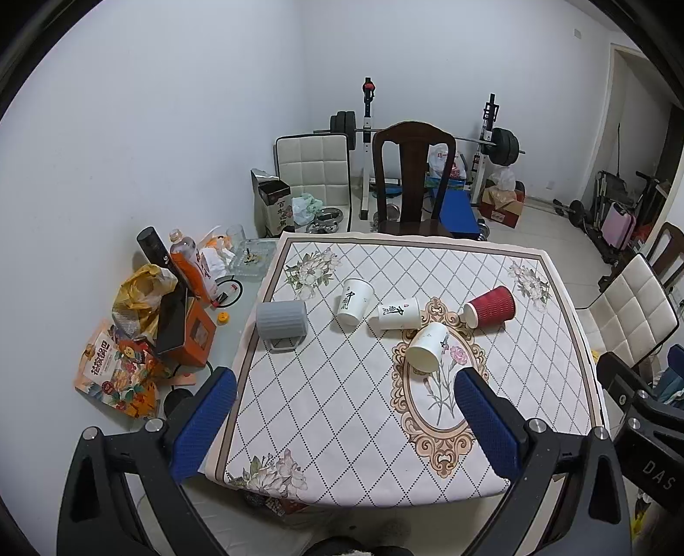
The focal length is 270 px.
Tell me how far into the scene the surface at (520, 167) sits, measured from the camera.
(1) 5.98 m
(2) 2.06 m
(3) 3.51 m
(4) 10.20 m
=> (2) 2.06 m
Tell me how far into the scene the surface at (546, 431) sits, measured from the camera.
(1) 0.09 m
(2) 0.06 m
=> (2) 0.06 m
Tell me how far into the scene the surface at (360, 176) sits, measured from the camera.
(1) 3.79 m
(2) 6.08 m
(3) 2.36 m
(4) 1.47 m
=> (3) 2.36 m
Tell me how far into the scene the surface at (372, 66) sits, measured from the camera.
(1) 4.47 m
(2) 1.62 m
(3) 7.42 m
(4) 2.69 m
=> (2) 1.62 m
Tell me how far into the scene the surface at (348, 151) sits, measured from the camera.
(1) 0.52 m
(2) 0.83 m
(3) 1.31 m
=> (3) 1.31 m
